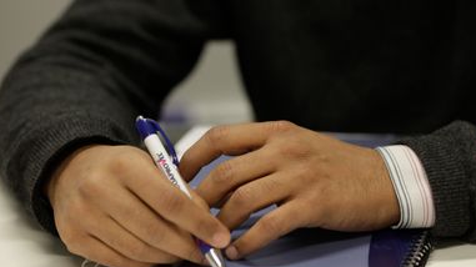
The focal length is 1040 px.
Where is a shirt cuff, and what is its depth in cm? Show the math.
Pixel: (409, 186)
Edge pixels: (395, 145), (422, 226)
Span in the image = √((422 − 395)² + (226 − 145)²) = 85 px
Real span ≈ 6.1 cm
Distance = focal length × real span / span in the image = 1040 × 6.1 / 85 = 74.6 cm
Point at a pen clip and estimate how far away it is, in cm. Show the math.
Pixel: (165, 140)
Edge pixels: (150, 119), (178, 166)
Span in the image = √((178 − 150)² + (166 − 119)²) = 55 px
Real span ≈ 4.0 cm
Distance = focal length × real span / span in the image = 1040 × 4.0 / 55 = 75.6 cm
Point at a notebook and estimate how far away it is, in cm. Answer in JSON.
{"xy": [290, 263], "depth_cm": 71.0}
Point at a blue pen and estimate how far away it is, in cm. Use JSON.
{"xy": [175, 179], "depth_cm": 72.3}
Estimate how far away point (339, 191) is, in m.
0.73
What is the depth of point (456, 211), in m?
0.74
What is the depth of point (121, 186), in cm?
71.3
